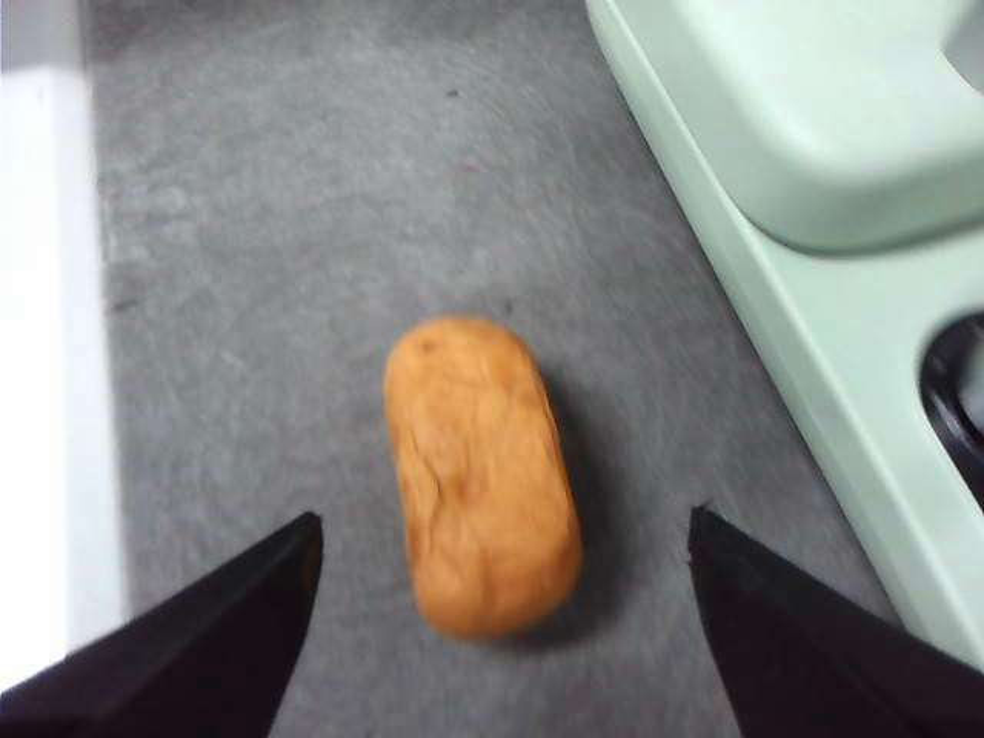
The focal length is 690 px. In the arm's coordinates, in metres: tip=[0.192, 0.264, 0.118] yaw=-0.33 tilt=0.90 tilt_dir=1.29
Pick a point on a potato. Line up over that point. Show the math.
Potato: at (494, 534)
Where the gripper would land: (520, 597)
Gap right in the image: about -0.006 m
Gap up in the image: about 0.014 m
Image right, in the arm's axes = (cos(yaw), sin(yaw)) = (cos(-0.33), sin(-0.33)) = (0.946, -0.324)
Image up, in the arm's axes = (-sin(yaw), cos(yaw)) = (0.324, 0.946)
Move = gap right * image right + gap up * image up = -0.006 * (0.946, -0.324) + 0.014 * (0.324, 0.946) = (-0.001, 0.015) m
Target = tip + move = (0.192, 0.264) + (-0.001, 0.015) = (0.191, 0.279) m
Length of the move = sqrt((-0.001)^2 + 0.015^2) = 0.015 m
Lined up already (within 0.02 m)? 0.015 < 0.02, so yes
